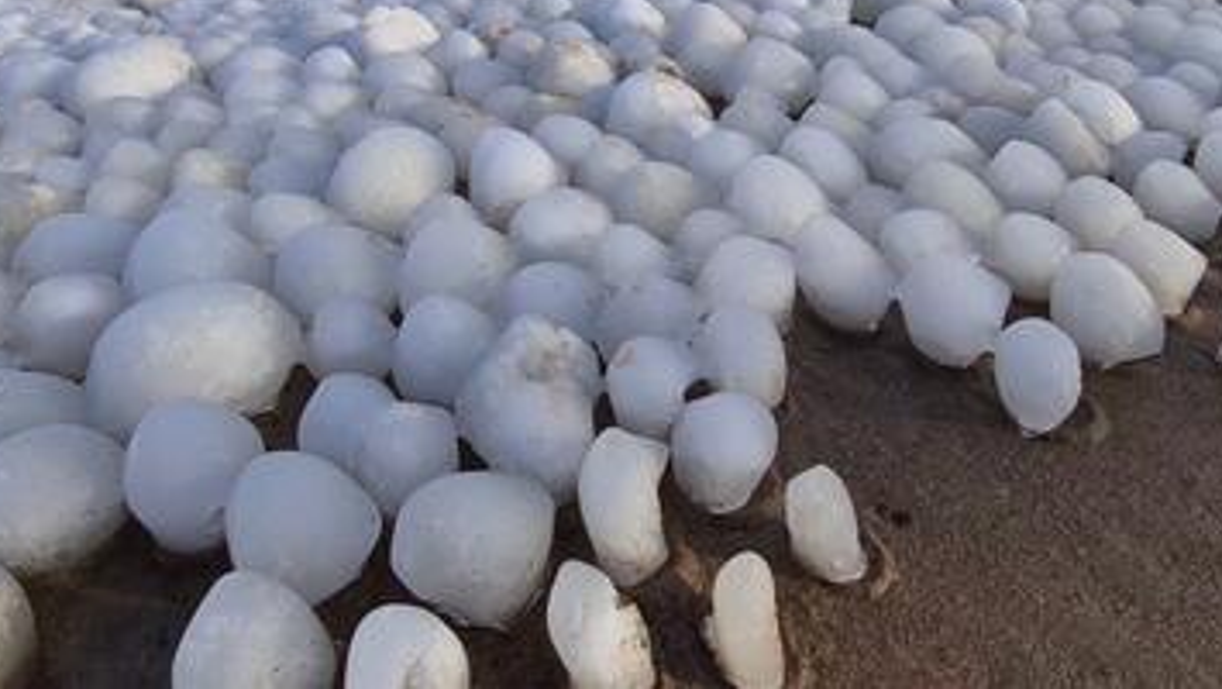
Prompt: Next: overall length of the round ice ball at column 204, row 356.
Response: approximately 0.5 feet

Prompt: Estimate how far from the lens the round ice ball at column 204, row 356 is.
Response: approximately 5.1 feet

